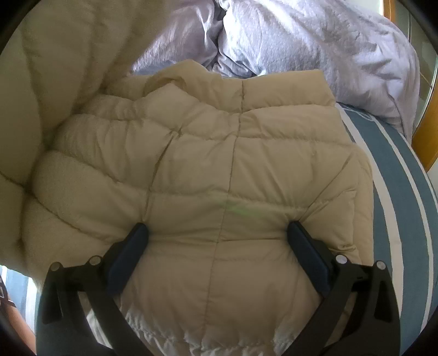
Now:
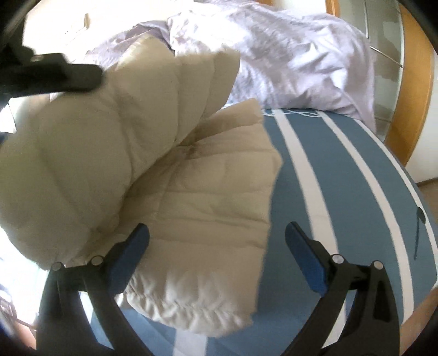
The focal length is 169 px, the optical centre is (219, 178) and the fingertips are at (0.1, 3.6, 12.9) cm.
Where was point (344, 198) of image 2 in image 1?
[407, 222]
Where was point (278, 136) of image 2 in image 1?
[349, 135]
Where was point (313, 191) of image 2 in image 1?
[389, 210]
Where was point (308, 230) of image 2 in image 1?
[388, 255]
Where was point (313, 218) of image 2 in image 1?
[391, 242]
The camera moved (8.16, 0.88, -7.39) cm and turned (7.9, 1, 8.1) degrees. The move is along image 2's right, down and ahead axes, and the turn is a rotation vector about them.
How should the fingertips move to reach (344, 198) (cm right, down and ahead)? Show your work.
Match in image 1: (407, 222)
Lens distortion: too large to triangulate
Estimated depth ≈ 17.2 cm
Right of the camera ≈ 16.1 cm
Down from the camera ≈ 2.6 cm
Offset = (right, down, depth) - fingertips = (16.1, 2.6, 17.2) - (0.1, 3.6, 12.9) = (16.0, -1.0, 4.3) cm
Would the fingertips close on that exact spot? no
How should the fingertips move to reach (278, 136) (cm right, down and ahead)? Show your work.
Match in image 1: (349, 135)
Lens distortion: too large to triangulate
Estimated depth ≈ 28.9 cm
Right of the camera ≈ 10.9 cm
Down from the camera ≈ -7.7 cm
Offset = (right, down, depth) - fingertips = (10.9, -7.7, 28.9) - (0.1, 3.6, 12.9) = (10.8, -11.3, 16.0) cm
Would the fingertips close on that exact spot? no
